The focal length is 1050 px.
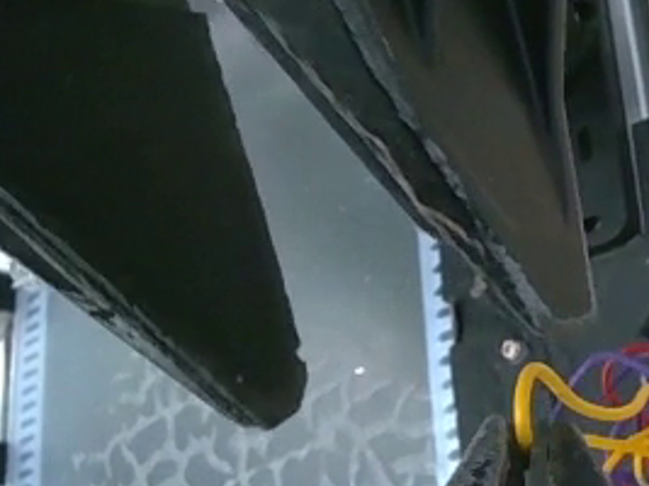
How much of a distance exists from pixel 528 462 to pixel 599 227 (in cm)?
29.9

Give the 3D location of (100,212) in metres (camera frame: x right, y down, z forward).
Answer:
(-0.027, -0.004, 0.145)

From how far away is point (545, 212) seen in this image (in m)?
0.121

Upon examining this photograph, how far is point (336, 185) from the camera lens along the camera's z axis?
0.554 metres

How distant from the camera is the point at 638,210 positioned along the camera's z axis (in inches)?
15.89

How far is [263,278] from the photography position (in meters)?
0.160

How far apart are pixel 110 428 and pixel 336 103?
591mm

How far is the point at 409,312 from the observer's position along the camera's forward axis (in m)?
0.490

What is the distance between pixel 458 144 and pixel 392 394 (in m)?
0.385

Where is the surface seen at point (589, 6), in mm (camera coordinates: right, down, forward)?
(113, -101, 440)

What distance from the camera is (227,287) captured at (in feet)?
0.507

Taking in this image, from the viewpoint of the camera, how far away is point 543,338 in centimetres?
42.4

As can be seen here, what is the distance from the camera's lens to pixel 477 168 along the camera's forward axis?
11.2 cm

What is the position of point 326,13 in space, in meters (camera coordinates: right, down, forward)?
(0.001, -0.021, 0.102)

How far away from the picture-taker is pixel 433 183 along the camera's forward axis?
0.363ft
